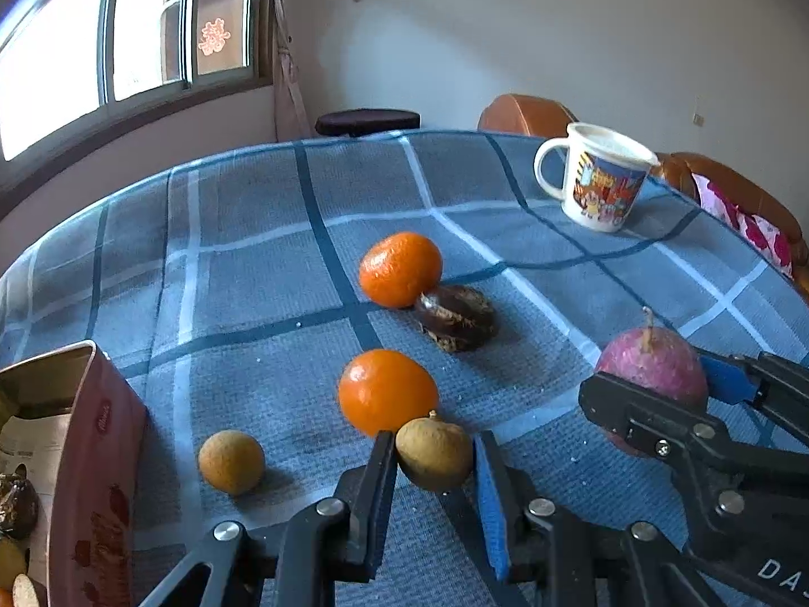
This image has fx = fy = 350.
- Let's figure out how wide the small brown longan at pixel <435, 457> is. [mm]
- 25mm
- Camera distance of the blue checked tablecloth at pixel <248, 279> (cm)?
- 20.4cm
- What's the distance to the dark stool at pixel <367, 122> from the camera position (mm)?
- 1568mm
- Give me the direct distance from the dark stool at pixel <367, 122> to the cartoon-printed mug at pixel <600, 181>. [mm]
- 1769mm
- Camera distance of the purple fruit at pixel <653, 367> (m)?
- 0.099m
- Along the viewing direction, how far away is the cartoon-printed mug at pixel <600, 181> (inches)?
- 10.7in
